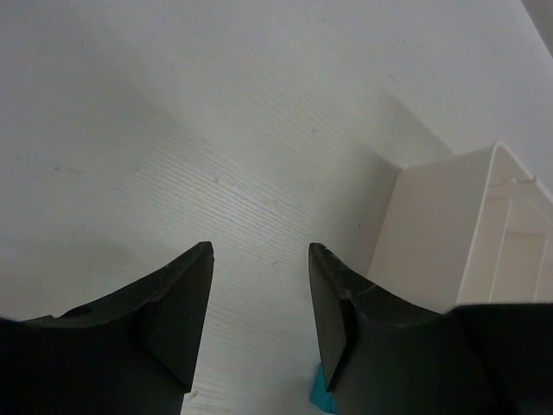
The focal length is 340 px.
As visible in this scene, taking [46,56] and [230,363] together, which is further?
[230,363]

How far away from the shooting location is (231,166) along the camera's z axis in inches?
9.09

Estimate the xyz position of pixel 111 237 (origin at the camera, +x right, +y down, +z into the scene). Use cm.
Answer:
(-9.5, 1.4, 19.1)

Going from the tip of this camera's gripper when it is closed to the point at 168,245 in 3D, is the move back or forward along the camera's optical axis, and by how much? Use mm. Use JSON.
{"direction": "forward", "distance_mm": 58}

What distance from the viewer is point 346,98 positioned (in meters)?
0.289

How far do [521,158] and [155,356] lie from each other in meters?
0.545

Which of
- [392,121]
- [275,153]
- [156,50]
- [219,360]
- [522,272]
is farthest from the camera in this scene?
[522,272]

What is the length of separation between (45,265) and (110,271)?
0.031m

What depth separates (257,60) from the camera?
242 mm

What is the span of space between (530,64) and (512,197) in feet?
0.994

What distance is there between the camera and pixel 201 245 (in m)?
0.139

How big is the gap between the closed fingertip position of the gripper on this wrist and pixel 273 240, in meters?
0.100

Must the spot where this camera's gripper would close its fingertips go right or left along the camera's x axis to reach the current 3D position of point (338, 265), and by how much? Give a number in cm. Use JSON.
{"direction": "right", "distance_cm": 2.6}

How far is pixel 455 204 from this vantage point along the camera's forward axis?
24.9 centimetres

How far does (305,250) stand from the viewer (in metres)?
0.264

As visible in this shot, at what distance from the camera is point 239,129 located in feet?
0.769

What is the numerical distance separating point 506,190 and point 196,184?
0.892 feet

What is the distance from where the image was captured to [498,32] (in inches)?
17.02

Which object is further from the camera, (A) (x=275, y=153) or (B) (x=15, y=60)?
(A) (x=275, y=153)

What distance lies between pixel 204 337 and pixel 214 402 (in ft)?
0.149

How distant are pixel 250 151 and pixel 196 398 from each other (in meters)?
0.167

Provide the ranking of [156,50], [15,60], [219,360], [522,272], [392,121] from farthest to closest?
[522,272] → [392,121] → [219,360] → [156,50] → [15,60]

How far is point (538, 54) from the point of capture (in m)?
0.498

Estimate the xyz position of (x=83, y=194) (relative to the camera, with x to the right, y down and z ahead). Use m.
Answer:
(-0.107, -0.010, 0.183)

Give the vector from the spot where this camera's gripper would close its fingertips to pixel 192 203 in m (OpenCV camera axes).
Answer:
(-0.049, -0.022, 0.067)

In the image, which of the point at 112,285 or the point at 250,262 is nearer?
the point at 112,285

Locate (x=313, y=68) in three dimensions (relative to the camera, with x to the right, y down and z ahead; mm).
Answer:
(28, -115, 269)
